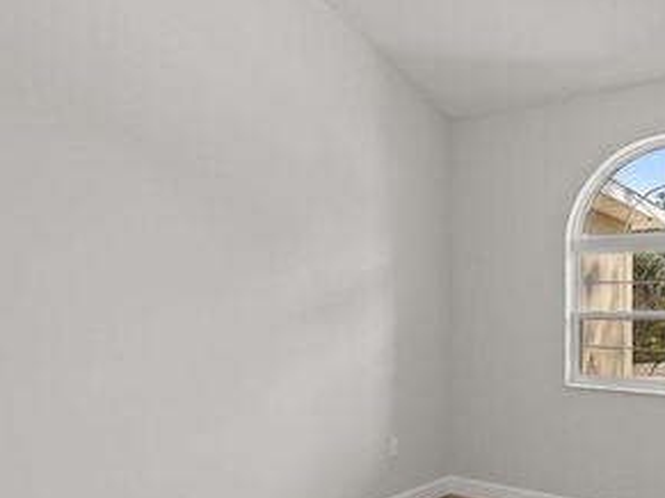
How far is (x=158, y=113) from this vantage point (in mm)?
2990

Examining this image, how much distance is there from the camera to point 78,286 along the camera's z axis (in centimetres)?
270

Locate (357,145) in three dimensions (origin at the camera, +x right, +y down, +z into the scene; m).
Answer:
(0.16, -0.57, 3.86)

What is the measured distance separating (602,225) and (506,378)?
1111 mm

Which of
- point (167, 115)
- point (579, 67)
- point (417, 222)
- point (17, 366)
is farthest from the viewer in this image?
point (417, 222)

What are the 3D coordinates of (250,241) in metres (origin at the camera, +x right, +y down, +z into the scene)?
(-0.37, -0.03, 3.28)

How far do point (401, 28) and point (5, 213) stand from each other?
7.14ft

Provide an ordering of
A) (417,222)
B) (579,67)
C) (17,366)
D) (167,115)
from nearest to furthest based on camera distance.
(17,366) < (167,115) < (579,67) < (417,222)

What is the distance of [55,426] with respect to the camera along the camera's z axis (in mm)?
2595

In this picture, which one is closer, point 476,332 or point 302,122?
point 302,122

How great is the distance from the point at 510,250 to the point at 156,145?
2.21 meters

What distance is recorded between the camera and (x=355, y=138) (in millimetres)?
3852

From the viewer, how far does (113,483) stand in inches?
107

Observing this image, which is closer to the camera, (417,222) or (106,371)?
(106,371)

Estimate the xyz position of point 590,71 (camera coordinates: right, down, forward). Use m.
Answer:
(1.41, -0.96, 3.59)

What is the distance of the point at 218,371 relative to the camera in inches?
122

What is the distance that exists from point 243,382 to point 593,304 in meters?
2.11

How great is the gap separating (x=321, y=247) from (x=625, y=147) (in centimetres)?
179

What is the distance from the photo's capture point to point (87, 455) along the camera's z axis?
2.67 meters

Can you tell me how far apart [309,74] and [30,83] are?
140 centimetres

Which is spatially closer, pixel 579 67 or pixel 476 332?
pixel 579 67

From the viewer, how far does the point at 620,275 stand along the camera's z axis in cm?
378

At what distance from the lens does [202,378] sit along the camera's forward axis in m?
3.04
